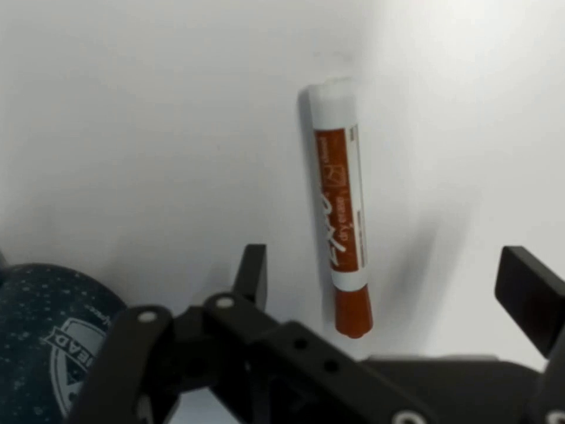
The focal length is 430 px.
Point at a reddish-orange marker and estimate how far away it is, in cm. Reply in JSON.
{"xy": [331, 95], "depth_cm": 17.7}
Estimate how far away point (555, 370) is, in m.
0.084
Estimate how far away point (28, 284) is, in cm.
19.1
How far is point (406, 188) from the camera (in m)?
0.196
